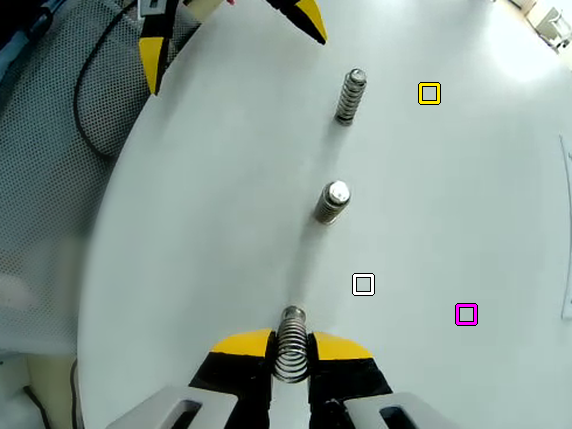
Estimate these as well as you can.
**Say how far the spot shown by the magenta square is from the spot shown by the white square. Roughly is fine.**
11cm

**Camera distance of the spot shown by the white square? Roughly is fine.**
17cm

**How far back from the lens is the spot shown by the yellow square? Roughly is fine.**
21cm

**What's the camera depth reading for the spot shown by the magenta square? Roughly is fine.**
16cm

